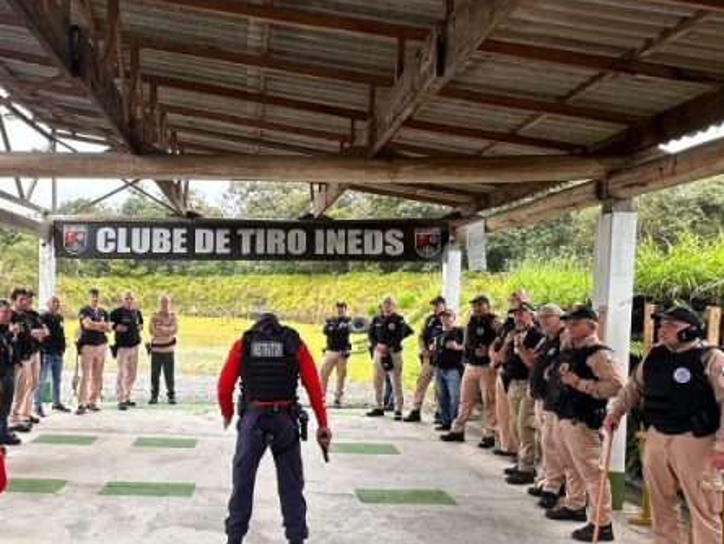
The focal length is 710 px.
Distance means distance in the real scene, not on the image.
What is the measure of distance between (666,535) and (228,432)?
506 centimetres

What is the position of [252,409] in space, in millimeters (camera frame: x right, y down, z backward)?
(-730, 890, -4450)

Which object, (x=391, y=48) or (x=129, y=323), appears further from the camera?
(x=129, y=323)

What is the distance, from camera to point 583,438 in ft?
19.4

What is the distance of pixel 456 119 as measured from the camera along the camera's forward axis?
21.8 ft

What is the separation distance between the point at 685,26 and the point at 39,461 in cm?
640

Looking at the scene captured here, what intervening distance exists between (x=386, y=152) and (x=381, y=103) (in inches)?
57.7

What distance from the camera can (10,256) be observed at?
89.6 ft

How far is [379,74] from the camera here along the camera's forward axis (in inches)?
234

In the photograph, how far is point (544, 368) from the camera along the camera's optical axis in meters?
6.59

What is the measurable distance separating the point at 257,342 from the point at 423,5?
2.33 meters

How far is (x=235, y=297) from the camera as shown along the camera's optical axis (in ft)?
73.7

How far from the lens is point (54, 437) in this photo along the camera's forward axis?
7.84 meters

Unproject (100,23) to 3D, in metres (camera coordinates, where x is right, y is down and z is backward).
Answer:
(-2.23, -2.08, -5.68)

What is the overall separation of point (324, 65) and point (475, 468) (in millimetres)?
4463

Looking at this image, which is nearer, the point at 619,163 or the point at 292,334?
the point at 292,334

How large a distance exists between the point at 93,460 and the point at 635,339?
5.87 m

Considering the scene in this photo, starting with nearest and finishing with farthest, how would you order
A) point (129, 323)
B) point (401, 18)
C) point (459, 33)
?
point (459, 33) → point (401, 18) → point (129, 323)

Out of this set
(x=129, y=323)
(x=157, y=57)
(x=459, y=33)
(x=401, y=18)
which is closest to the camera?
(x=459, y=33)

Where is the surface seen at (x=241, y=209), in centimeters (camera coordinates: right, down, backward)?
(-684, -336, -3800)

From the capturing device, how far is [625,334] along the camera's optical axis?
264 inches

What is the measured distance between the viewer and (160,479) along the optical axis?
6251mm
